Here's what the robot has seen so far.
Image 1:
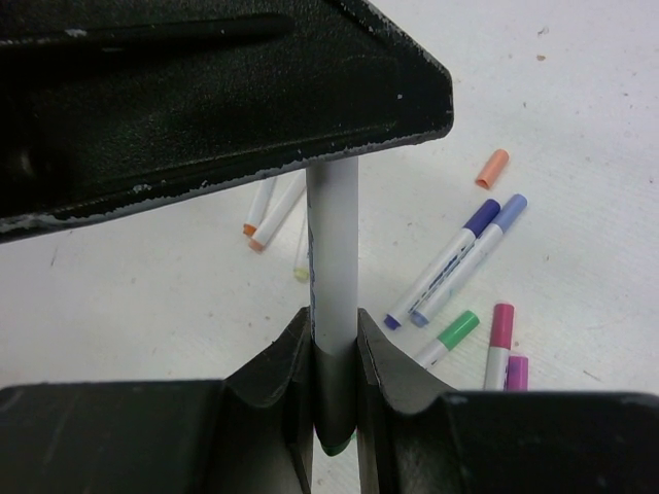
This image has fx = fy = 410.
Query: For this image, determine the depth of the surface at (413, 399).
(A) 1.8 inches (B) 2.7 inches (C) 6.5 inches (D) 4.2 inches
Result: (B)
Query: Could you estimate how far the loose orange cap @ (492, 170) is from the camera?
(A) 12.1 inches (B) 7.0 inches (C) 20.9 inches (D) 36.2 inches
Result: (A)
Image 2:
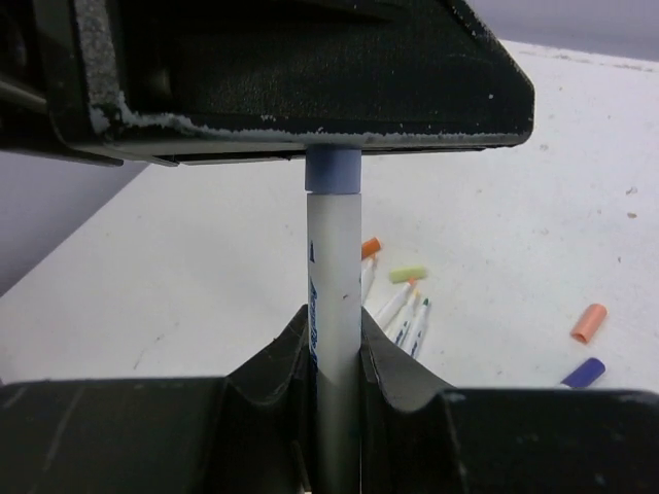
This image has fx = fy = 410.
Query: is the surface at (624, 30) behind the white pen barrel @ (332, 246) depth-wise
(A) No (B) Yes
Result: (B)
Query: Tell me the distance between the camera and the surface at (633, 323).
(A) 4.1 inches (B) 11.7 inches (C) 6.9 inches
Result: (B)
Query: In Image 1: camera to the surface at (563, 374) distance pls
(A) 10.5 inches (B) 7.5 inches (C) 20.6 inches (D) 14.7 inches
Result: (A)
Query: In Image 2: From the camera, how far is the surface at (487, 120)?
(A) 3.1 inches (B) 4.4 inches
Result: (A)
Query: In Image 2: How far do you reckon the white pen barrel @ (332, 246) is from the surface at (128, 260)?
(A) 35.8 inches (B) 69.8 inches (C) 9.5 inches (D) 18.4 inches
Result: (D)
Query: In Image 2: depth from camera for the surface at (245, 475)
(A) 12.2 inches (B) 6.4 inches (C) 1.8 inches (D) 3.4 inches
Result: (C)
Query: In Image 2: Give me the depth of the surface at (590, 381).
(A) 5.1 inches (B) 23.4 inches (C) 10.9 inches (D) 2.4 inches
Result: (C)
